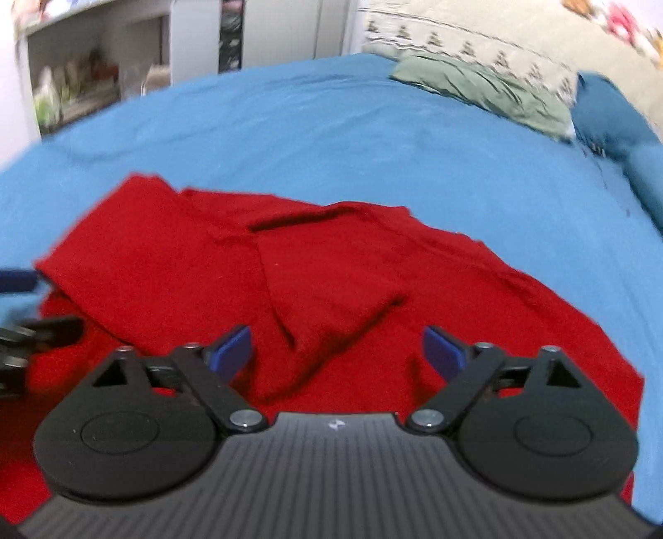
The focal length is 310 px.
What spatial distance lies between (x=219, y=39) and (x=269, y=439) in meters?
1.22

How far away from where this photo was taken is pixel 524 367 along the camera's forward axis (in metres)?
0.08

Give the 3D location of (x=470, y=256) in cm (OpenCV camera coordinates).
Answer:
(12.0, -0.7, 25.4)

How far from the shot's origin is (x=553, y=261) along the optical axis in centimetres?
27.3

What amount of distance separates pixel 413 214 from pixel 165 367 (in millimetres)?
265

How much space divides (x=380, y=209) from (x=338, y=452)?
0.822 feet

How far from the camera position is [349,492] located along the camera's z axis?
1.60 inches

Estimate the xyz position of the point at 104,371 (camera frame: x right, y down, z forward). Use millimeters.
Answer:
(-68, 31, 68)

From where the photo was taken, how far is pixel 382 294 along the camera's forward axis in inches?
8.11

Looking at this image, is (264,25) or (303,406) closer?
(303,406)

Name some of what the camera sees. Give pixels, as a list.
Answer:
- garment [314,282]

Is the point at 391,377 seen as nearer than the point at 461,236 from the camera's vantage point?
Yes

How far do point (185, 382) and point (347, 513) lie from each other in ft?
0.19

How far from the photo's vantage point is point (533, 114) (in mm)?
750

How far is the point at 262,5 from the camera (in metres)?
0.90

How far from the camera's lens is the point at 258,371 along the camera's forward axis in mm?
161

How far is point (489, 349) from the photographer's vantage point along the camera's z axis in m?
0.09

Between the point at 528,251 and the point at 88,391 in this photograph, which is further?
the point at 528,251
